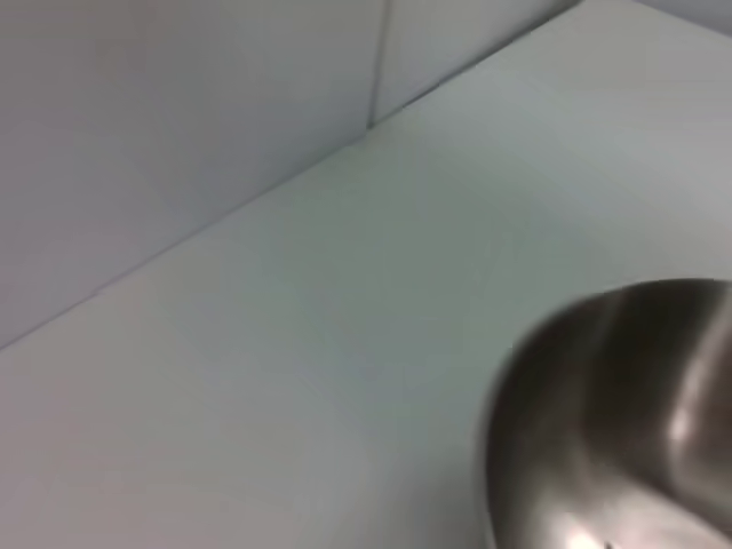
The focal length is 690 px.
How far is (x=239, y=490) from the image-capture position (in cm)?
30.7

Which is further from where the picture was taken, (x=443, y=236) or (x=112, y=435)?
(x=443, y=236)

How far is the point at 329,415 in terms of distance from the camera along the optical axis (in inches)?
13.31

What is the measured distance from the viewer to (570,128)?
1.796ft

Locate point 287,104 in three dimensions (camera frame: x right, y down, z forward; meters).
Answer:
(-0.043, -0.106, 0.429)

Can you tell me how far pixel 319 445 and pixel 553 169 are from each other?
0.937 feet

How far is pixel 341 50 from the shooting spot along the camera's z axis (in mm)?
446

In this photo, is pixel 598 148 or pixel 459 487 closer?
pixel 459 487

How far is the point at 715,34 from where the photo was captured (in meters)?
0.70

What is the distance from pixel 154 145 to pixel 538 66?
15.17 inches

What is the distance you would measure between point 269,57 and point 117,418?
0.21 m

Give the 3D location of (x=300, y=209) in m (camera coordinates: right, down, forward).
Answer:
(-0.037, -0.044, 0.448)

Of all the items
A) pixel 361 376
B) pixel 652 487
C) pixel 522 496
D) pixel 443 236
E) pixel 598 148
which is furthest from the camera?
pixel 598 148

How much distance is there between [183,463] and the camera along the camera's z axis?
12.37 inches

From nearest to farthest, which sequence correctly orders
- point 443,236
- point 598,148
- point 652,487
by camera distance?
point 652,487 → point 443,236 → point 598,148

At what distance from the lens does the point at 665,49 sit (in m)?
0.66

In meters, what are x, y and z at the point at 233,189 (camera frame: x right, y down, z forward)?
(-0.077, -0.055, 0.431)

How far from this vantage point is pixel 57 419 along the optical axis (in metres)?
0.33

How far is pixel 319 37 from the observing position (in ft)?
1.38

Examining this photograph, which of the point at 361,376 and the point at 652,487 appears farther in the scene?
the point at 361,376

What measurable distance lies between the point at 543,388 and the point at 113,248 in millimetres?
234

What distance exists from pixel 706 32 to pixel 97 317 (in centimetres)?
64.3

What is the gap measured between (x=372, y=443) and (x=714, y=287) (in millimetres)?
164
